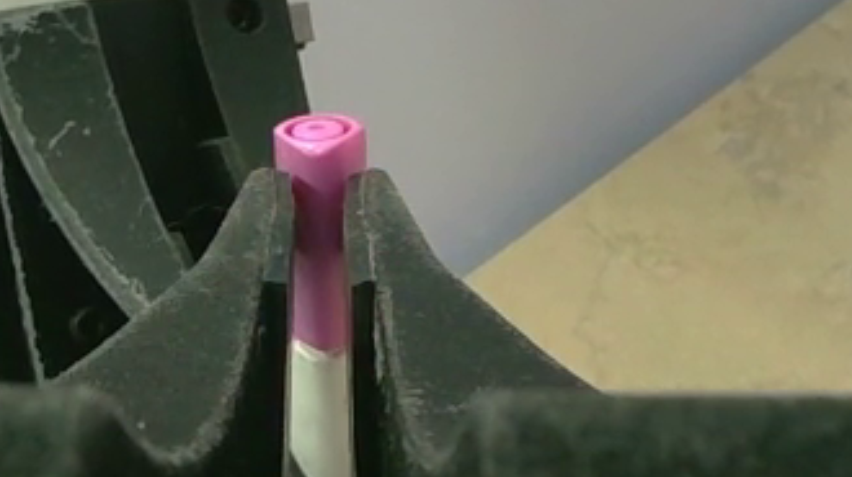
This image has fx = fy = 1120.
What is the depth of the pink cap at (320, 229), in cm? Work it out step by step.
Physical span ≈ 3.0 cm
Endpoints: (320, 114), (320, 349)
Apparent span = 349 - 114 = 235 px
Distance = focal length · physical span / apparent span = 1120 · 3.0 / 235 = 14.3 cm
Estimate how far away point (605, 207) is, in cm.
73.6
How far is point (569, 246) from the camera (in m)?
0.722
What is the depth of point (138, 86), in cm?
21.6
